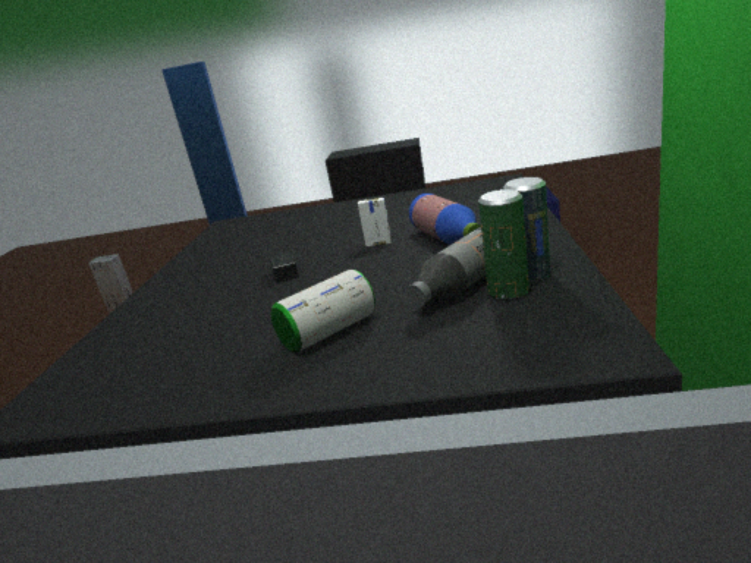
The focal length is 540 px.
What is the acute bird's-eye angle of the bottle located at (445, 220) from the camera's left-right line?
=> around 69 deg
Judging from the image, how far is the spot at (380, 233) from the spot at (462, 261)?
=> around 292 millimeters
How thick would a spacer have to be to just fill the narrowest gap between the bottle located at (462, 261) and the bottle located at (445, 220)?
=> around 32 millimeters
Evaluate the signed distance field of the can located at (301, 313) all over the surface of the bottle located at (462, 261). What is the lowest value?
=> around 42 millimeters
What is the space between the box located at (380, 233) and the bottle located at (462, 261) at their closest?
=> around 198 millimeters
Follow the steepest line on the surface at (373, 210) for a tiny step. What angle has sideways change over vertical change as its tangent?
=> around 1 deg
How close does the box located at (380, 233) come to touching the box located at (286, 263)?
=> around 135 millimeters
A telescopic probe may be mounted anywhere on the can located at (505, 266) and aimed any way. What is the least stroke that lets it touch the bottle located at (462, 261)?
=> around 13 millimeters
